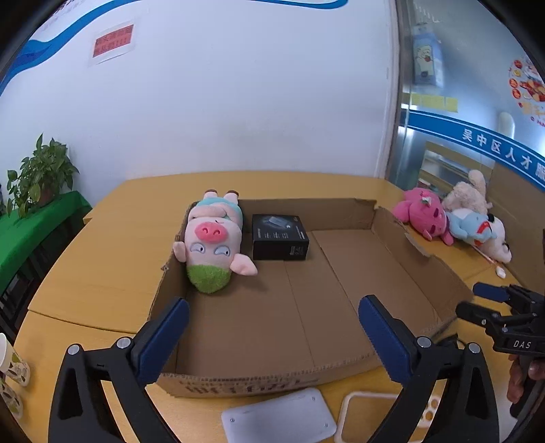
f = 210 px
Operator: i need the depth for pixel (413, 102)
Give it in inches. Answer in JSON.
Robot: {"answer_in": 30.9}
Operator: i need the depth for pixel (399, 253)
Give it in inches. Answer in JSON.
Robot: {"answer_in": 16.0}
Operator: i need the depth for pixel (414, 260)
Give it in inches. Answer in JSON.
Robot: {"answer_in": 14.1}
